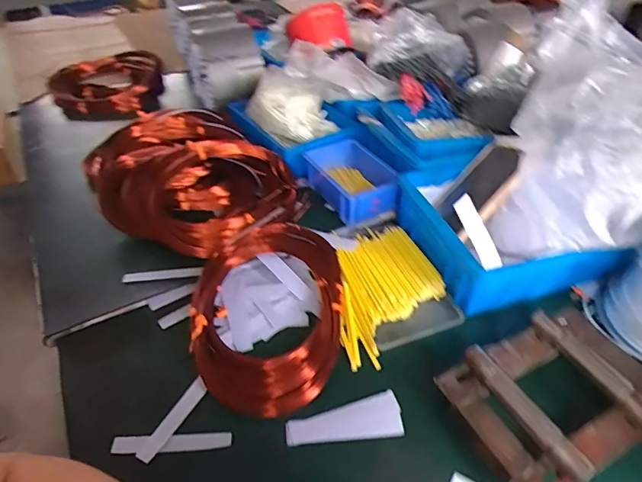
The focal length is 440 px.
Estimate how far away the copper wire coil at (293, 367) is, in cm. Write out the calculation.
Endpoints: (266, 224), (265, 418)
Actual size ≈ 22.1 cm
Size in the image = √((266 − 265)² + (418 − 224)²) = 194 px
Distance = focal length × actual size ÷ size in the image = 440 × 22.1 ÷ 194 = 50.1 cm
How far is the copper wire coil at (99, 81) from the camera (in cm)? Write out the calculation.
Endpoints: (48, 91), (163, 66)
Actual size ≈ 24.8 cm
Size in the image = √((163 − 48)² + (91 − 66)²) = 118 px
Distance = focal length × actual size ÷ size in the image = 440 × 24.8 ÷ 118 = 92.5 cm
